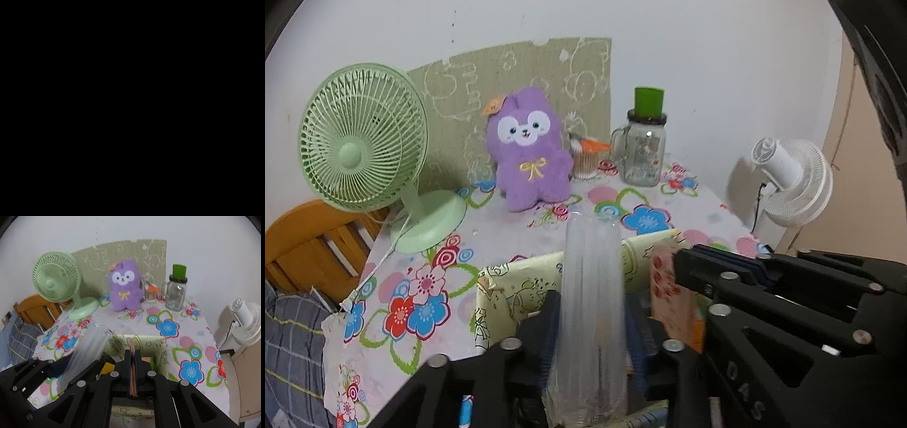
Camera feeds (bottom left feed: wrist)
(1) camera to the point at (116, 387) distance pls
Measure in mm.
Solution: I'd estimate 67 mm.
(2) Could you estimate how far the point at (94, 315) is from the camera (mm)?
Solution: I'd say 447 mm.
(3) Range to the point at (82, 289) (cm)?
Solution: Estimated at 54.0 cm.
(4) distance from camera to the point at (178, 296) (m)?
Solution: Maybe 0.361 m.
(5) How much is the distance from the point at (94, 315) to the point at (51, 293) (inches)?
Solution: 8.4 in
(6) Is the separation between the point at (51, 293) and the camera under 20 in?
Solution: yes
